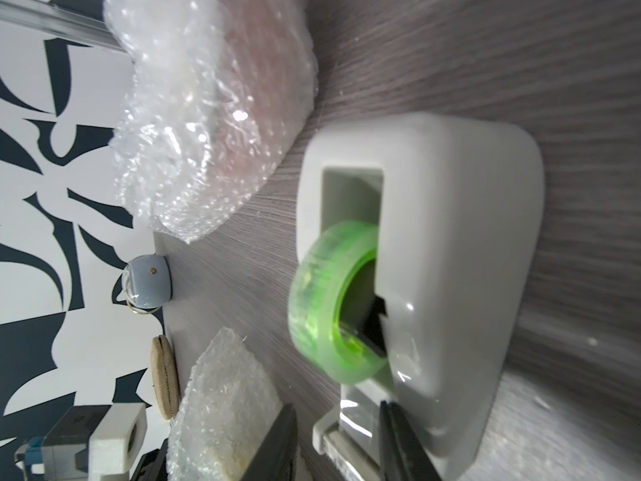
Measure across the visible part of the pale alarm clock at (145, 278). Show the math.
Physical span ≈ 9.3 cm
Endpoints: (140, 256), (153, 312)
Span in pixels = sqrt((153 - 140)^2 + (312 - 256)^2) = 57 px
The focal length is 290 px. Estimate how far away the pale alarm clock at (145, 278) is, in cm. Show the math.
Depth = focal length * physical span / span in pixels = 290 * 9.3 / 57 = 47.3 cm
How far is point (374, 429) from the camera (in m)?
0.10
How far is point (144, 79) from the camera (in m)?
0.12
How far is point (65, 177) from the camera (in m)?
0.52
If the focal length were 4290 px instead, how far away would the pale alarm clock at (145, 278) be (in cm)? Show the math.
Depth = focal length * physical span / span in pixels = 4290 * 9.3 / 57 = 699.9 cm
